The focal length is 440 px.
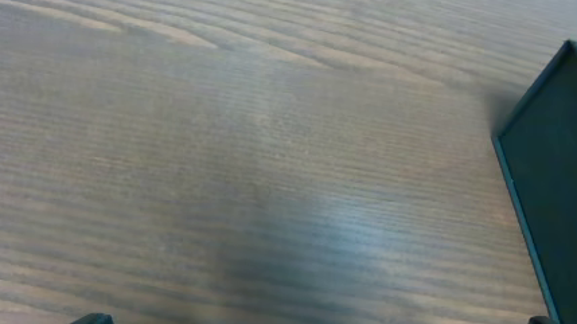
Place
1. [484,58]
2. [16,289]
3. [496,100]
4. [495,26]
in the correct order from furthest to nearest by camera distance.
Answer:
[495,26]
[484,58]
[496,100]
[16,289]

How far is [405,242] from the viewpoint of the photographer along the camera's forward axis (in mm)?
227

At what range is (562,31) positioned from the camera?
37.5 centimetres

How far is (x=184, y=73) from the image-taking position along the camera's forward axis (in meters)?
0.278

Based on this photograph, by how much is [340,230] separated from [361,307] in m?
0.041

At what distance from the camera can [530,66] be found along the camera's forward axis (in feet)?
1.104

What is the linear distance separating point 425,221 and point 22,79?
240 millimetres

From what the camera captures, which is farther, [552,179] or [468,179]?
[468,179]

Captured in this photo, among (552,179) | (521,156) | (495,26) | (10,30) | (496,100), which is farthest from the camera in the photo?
(495,26)

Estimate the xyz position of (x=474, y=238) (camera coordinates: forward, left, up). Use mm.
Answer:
(234, -103, -43)

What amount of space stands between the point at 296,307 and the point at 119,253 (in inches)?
3.36

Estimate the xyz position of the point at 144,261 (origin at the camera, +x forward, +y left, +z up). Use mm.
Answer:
(203, 66, -46)

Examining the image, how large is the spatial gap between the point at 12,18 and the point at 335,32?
21.0cm

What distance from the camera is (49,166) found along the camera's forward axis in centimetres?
22.6

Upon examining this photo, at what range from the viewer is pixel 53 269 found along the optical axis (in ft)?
0.642

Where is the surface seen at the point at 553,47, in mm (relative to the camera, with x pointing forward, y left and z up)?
(357, -223, 96)

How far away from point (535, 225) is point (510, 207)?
0.076ft

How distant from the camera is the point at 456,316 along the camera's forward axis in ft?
0.676

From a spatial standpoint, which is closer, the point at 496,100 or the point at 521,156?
the point at 521,156

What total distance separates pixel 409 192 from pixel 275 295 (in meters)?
0.099

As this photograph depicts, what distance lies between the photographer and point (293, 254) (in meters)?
0.215

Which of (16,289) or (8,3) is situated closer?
(16,289)

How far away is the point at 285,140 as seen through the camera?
0.257 metres
